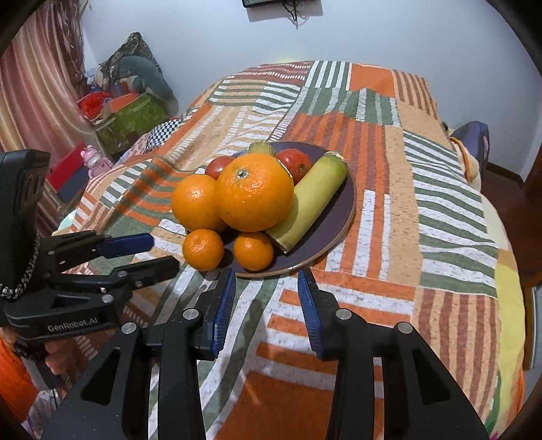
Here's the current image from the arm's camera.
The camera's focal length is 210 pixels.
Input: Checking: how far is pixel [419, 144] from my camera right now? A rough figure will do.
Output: 11 in
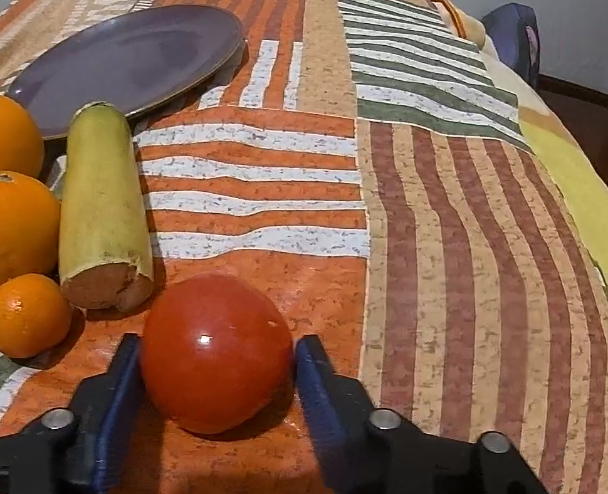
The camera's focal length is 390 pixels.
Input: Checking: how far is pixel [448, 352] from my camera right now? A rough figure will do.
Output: 5 in
